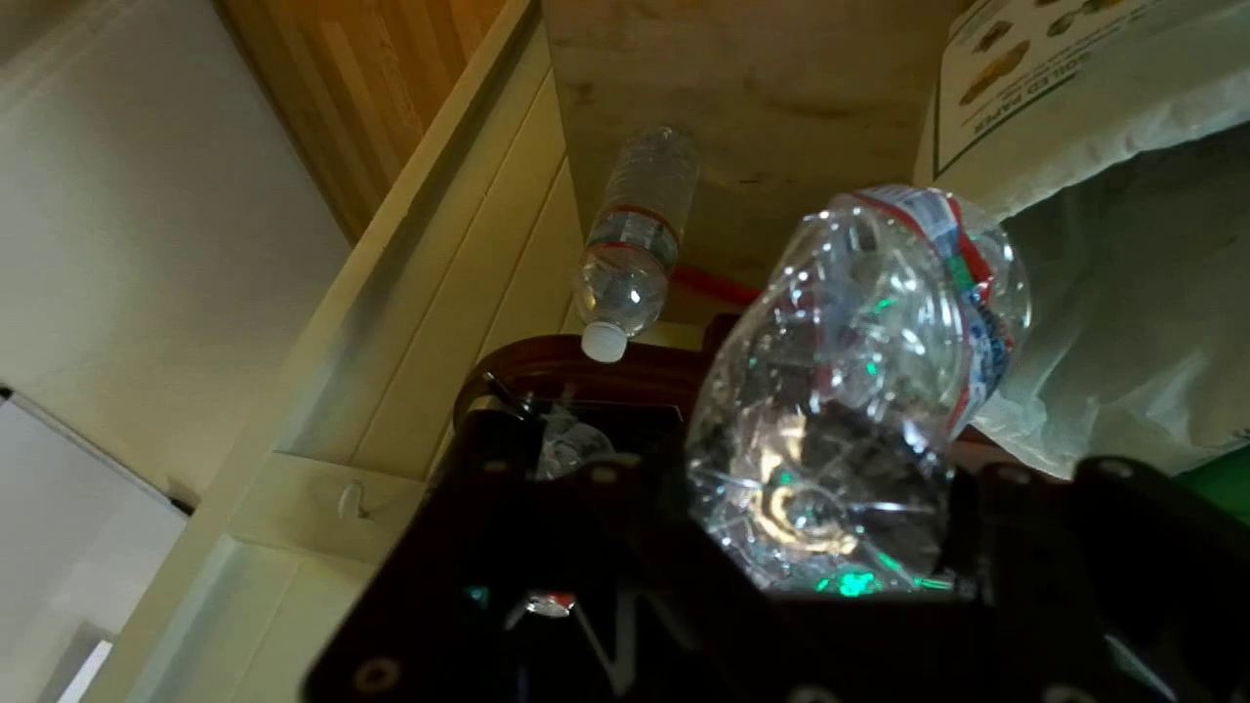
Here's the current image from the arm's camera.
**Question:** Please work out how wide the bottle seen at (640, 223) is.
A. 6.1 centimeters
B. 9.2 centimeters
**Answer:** A.

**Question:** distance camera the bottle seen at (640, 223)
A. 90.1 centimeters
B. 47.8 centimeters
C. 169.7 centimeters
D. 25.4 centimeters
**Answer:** B.

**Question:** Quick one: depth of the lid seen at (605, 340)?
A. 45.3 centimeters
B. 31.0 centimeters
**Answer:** A.

